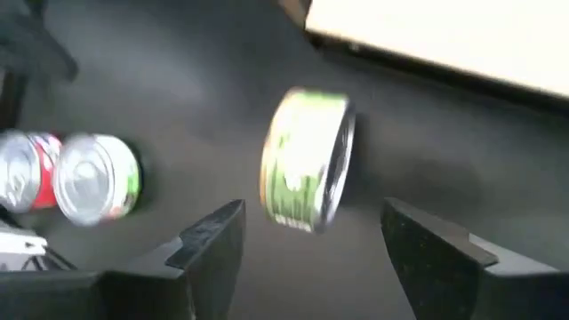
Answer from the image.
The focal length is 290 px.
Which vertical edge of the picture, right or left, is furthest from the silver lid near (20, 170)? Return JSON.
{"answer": "right"}
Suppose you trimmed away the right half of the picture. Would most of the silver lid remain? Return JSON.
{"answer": "yes"}
